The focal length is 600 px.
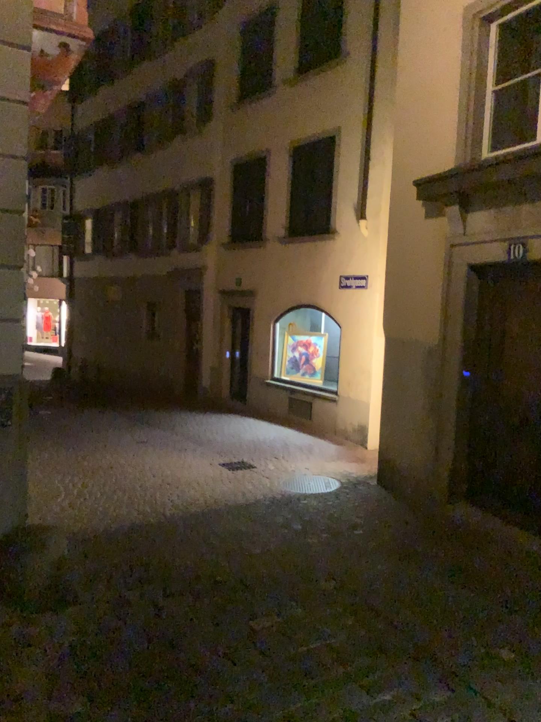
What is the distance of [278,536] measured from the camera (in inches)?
191

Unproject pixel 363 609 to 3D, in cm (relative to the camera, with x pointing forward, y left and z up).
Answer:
(360, -56, -153)

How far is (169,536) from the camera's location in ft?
15.8

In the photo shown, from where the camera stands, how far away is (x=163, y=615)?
11.5 ft

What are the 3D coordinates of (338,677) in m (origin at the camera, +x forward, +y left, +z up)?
(2.88, -0.33, -1.54)

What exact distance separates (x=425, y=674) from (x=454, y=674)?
0.14m

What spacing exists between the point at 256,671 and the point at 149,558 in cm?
167

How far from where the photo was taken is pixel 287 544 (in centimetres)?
468

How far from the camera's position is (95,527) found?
16.2 ft

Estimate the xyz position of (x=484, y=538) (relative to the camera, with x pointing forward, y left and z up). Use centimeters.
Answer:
(482, -172, -148)

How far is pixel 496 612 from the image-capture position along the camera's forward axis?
11.9ft

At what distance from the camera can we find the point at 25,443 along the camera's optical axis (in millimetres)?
3635

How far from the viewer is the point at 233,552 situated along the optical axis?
4504mm

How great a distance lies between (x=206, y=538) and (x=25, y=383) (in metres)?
1.96

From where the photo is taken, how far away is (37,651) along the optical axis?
3020 millimetres
